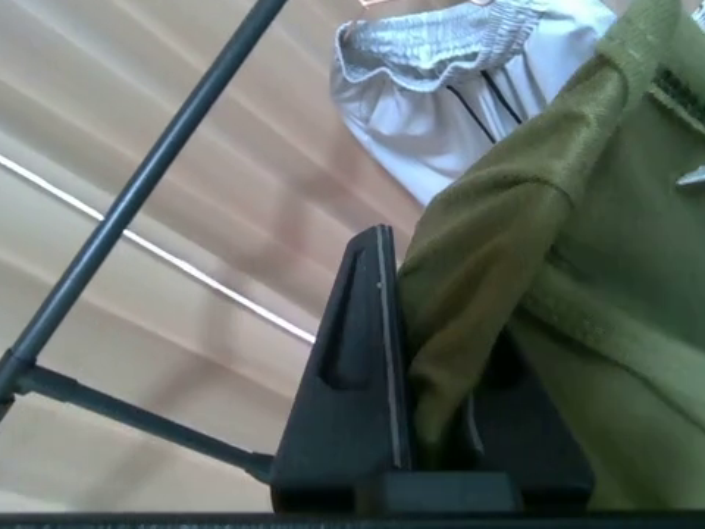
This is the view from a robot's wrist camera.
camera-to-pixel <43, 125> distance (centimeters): 57.2
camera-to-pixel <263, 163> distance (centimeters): 71.5
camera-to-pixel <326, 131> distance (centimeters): 75.1
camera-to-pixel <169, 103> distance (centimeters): 63.1
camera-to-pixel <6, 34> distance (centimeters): 53.8
